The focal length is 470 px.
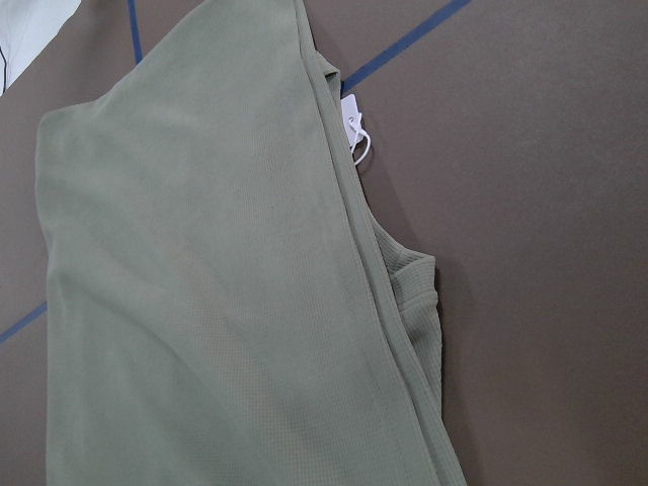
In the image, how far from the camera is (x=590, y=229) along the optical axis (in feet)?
0.72

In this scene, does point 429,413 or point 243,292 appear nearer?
point 429,413

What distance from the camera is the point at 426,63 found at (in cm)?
29.7

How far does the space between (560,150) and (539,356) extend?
0.10 m

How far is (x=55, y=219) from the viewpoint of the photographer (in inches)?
19.32

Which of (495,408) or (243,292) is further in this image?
(243,292)

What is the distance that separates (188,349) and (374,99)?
21.7 cm

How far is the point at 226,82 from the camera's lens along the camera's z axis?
0.40 metres

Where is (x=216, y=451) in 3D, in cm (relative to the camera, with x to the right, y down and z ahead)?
(-6.9, 13.3, 29.8)

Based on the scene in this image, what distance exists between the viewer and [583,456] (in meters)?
0.20

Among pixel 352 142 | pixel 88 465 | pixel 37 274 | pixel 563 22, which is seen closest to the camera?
pixel 563 22

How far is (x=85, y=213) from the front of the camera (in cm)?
46.0

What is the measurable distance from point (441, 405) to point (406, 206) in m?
0.11

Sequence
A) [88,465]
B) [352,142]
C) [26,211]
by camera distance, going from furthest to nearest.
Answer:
[26,211] > [88,465] > [352,142]

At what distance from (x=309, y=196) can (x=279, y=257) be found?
46 mm

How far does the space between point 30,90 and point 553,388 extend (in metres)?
0.71

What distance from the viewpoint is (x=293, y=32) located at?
0.37m

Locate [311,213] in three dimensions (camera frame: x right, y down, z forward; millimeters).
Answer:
(-9, -19, 311)

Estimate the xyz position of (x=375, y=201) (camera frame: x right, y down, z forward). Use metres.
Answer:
(0.031, -0.024, 0.288)

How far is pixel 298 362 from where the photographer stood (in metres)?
0.28

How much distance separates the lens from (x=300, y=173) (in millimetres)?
327

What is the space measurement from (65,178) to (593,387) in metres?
0.52

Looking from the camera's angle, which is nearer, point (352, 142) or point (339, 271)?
point (339, 271)
